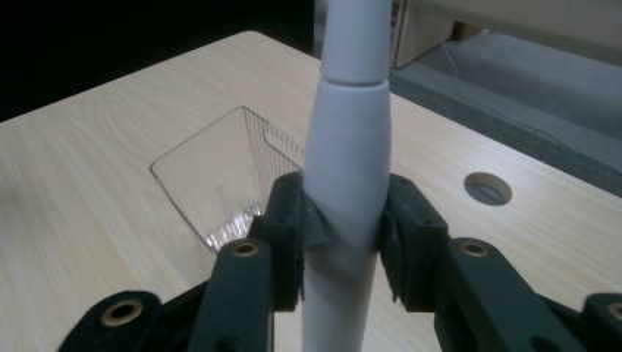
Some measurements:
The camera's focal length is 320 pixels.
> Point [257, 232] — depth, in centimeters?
Approximately 8.1 cm.
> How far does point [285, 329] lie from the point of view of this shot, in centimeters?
25.7 cm, roughly.
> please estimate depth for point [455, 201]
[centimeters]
Maybe 34.4 cm.
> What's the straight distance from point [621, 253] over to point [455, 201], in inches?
5.9 in or so.
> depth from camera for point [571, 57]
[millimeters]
About 1852 mm.
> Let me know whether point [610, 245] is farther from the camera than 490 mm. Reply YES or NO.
NO.
